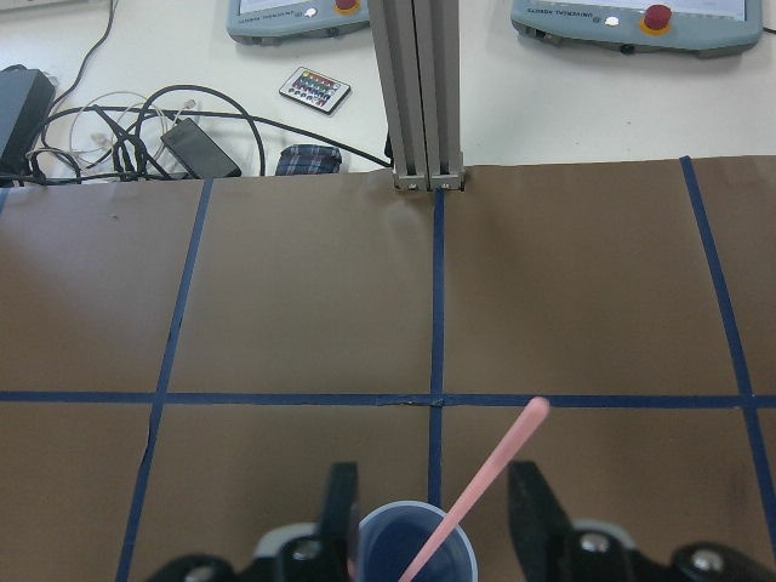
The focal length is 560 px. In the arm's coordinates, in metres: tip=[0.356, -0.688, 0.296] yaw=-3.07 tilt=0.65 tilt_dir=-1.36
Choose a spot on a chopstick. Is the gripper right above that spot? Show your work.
Chopstick: pixel (485, 479)
Where the gripper would land: (453, 561)
Offset right in the picture ≈ 0.018 m
Offset up in the picture ≈ 0.017 m
Picture right, in the arm's axes = (cos(yaw), sin(yaw)) = (cos(-3.07), sin(-3.07)) = (-0.997, -0.072)
Picture up, in the arm's axes = (-sin(yaw), cos(yaw)) = (0.072, -0.997)
Move = offset right × picture right + offset up × picture up = 0.018 × (-0.997, -0.072) + 0.017 × (0.072, -0.997) = (-0.017, -0.018) m
New position = tip + move = (0.356, -0.688) + (-0.017, -0.018) = (0.339, -0.706) m
Distance to move = √((-0.017)² + (-0.018)²) = 0.025 m
Lined up (within 0.02 m)? 0.025 ≥ 0.02, so no
